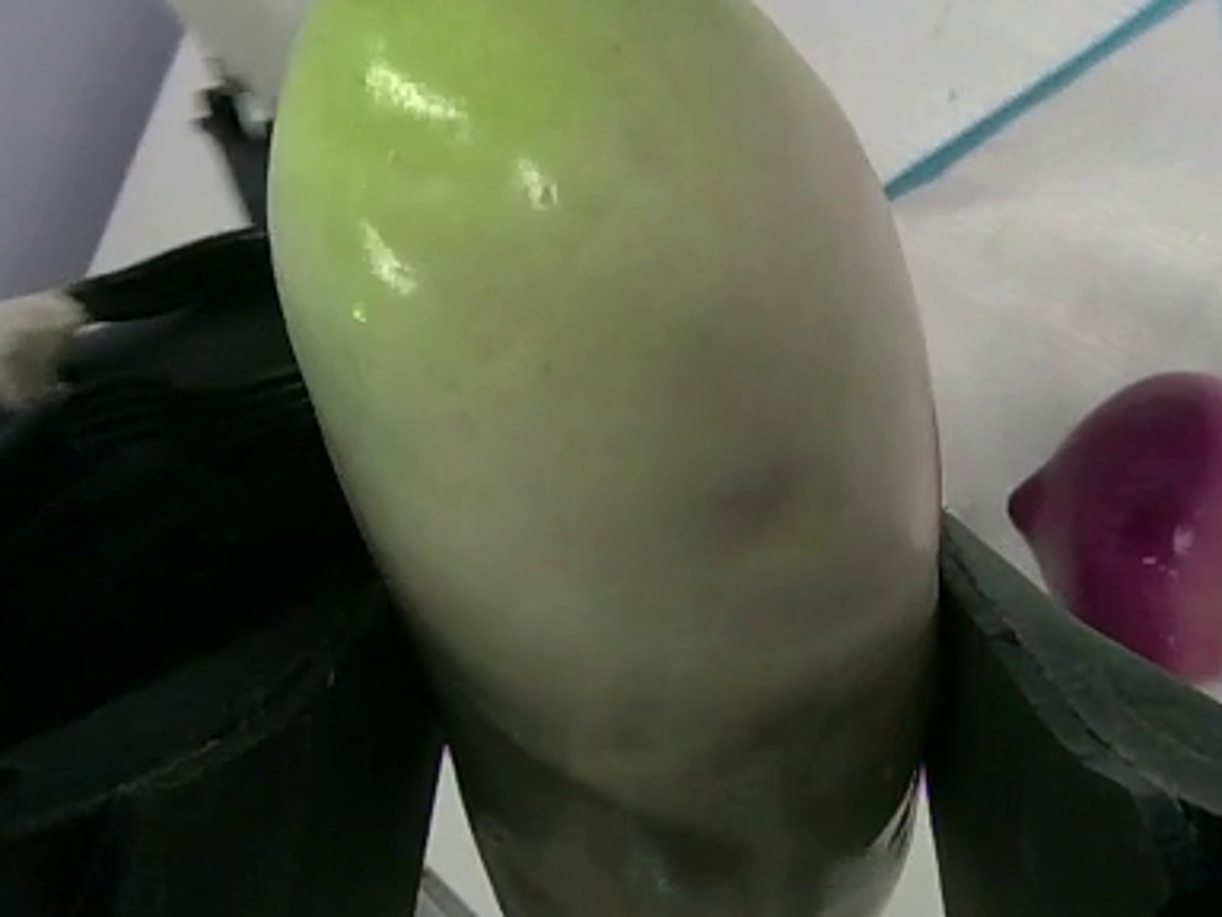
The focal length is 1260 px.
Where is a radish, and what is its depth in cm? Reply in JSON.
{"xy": [606, 319], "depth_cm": 9.3}
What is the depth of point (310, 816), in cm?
9.3
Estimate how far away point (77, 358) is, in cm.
15.3
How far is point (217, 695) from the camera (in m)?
0.09
